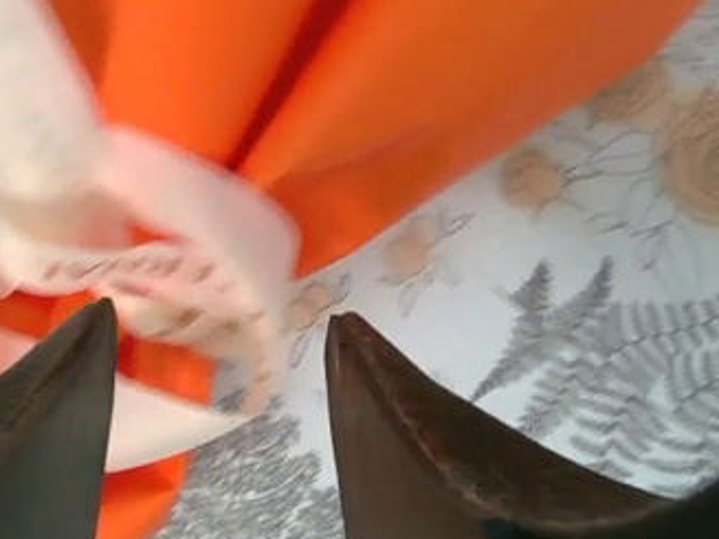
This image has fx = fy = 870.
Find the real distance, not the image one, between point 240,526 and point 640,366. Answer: ~13.3 cm.
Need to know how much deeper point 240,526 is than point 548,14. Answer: ~8.3 cm.
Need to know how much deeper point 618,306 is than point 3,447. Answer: ~19.6 cm.
